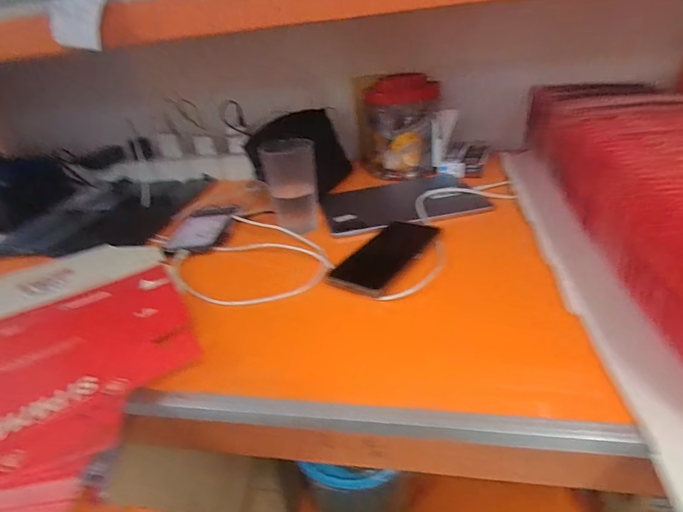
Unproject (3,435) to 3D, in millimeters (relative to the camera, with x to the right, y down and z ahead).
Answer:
(-270, 143, 324)

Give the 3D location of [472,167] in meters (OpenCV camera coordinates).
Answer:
(0.233, -0.159, 0.743)

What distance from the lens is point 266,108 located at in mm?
876

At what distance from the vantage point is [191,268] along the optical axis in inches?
22.89

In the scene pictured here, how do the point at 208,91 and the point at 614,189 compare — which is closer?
the point at 614,189

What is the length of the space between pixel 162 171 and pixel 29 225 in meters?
0.282

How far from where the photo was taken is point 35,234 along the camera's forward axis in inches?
30.10

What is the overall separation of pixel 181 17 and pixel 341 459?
0.609 meters

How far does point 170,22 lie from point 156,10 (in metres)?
0.024

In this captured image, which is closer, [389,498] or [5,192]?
[5,192]

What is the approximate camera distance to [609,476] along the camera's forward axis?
0.301 meters

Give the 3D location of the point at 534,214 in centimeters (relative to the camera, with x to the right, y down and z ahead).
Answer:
(27.0, -5.9, 58.4)

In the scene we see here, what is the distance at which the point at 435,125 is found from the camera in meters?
0.748

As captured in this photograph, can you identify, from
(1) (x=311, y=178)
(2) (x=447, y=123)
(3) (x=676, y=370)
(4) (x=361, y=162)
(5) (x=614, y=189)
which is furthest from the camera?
(4) (x=361, y=162)

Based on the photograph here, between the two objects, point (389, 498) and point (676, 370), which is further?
point (389, 498)

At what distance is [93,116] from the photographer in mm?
1073

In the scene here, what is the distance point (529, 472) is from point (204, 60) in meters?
0.811

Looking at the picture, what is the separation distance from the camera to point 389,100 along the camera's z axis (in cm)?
77.4

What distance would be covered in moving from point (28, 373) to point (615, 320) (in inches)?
22.12

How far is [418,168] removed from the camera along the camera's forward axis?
77.6 centimetres

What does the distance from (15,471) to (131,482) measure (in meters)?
0.603

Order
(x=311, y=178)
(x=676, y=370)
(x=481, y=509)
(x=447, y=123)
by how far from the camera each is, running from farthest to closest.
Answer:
(x=481, y=509), (x=447, y=123), (x=311, y=178), (x=676, y=370)

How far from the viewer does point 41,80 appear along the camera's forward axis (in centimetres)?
90.8
